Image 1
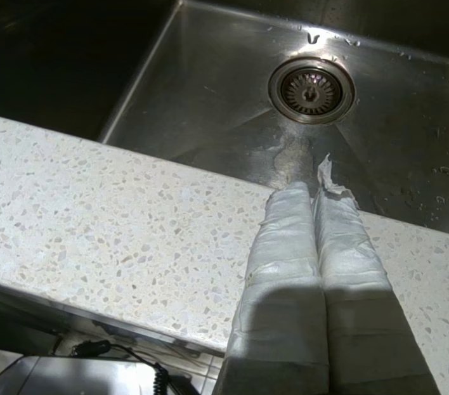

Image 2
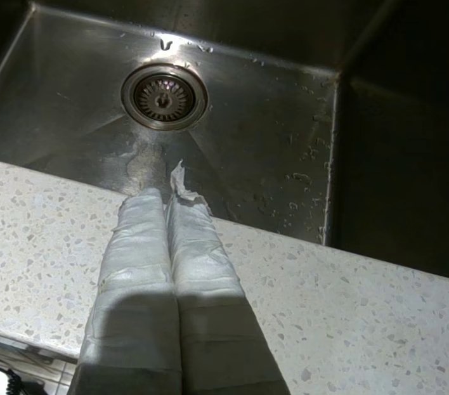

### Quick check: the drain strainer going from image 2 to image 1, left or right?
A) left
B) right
B

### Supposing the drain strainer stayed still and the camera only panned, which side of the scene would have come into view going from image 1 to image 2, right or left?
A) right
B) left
A

